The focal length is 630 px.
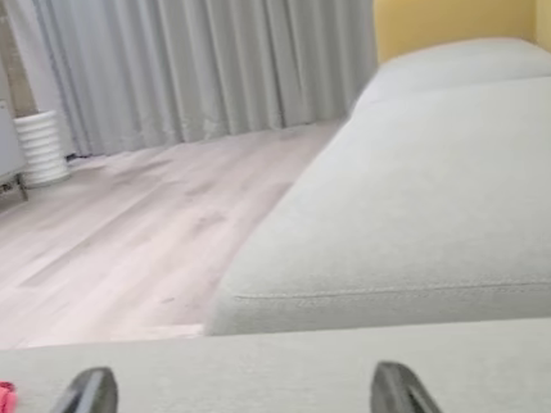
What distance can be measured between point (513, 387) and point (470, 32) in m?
2.59

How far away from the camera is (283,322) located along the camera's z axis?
2.006 ft

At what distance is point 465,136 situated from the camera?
3.186 feet

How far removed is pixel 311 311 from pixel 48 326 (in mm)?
1104

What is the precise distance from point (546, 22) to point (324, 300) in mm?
2066

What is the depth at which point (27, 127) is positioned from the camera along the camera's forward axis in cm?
329.8

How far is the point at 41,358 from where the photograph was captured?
0.47 meters

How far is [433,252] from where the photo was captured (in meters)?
0.61

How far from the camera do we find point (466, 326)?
406 mm

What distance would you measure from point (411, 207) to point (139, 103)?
3.49 meters

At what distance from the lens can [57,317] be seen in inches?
61.15

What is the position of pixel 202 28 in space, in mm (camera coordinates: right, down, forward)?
(-419, -976, 3803)

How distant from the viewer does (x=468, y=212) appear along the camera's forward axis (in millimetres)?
654

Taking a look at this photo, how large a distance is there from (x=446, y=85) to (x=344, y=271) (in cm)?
115.8

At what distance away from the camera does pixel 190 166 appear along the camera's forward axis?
3.16m

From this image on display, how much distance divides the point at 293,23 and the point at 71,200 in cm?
158.8

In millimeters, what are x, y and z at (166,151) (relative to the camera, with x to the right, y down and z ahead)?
(-635, -305, 3769)

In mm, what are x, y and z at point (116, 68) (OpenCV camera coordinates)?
(-957, -807, 3965)
